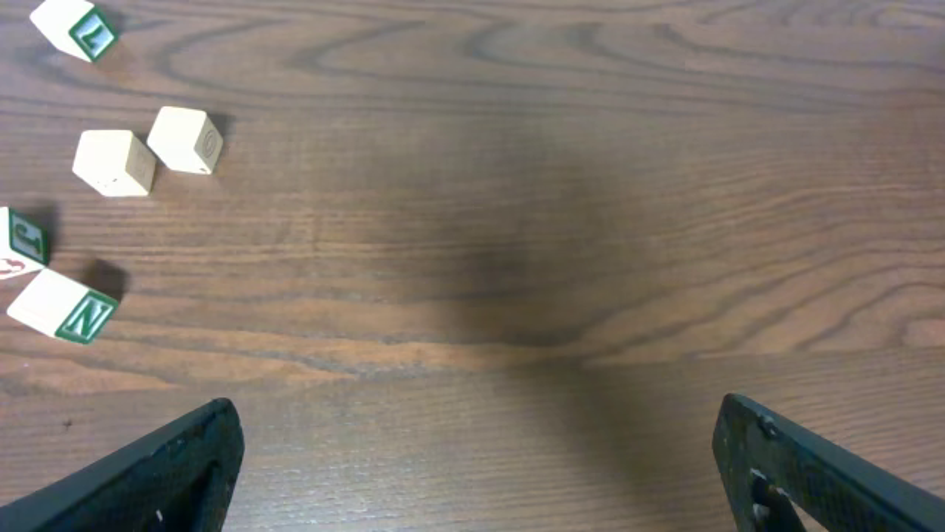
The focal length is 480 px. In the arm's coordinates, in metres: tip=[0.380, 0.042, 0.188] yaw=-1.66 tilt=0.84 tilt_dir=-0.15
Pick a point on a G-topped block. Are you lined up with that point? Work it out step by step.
G-topped block: pixel (74, 24)
Where the gripper would land if lowered vertically: (447, 462)
Error right in the picture ≈ -0.268 m
Error up in the picture ≈ 0.280 m
Picture right, in the arm's axes = (cos(yaw), sin(yaw)) = (cos(-1.66), sin(-1.66)) = (-0.089, -0.996)
Picture up, in the arm's axes = (-sin(yaw), cos(yaw)) = (0.996, -0.089)
Move = error right × picture right + error up × picture up = -0.268 × (-0.089, -0.996) + 0.280 × (0.996, -0.089) = (0.303, 0.242) m
Target = tip + move = (0.380, 0.042) + (0.303, 0.242) = (0.683, 0.284) m
Length of the move = √(0.303² + 0.242²) = 0.388 m
Lined up (within 0.02 m)? 0.388 ≥ 0.02, so no
